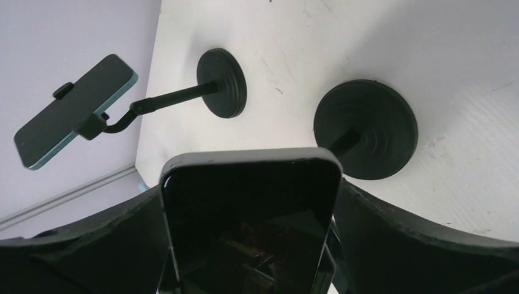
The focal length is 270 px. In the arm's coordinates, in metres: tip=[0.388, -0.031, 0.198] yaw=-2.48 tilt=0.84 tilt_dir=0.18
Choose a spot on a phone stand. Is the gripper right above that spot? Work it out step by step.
Phone stand: pixel (365, 122)
Going straight down, the gripper lands at: (383, 103)
Error right in the image: about -0.013 m
Error up in the image: about -0.024 m
Image right, in the arm's axes = (cos(yaw), sin(yaw)) = (cos(-2.48), sin(-2.48)) = (-0.789, -0.614)
Image up, in the arm's axes = (-sin(yaw), cos(yaw)) = (0.614, -0.789)
Move = error right * image right + error up * image up = -0.013 * (-0.789, -0.614) + (-0.024) * (0.614, -0.789) = (-0.004, 0.027) m
Target = tip + move = (0.388, -0.031) + (-0.004, 0.027) = (0.384, -0.004) m
Distance to move = sqrt((-0.004)^2 + 0.027^2) = 0.027 m
Lined up (within 0.02 m)? 0.027 >= 0.02, so no
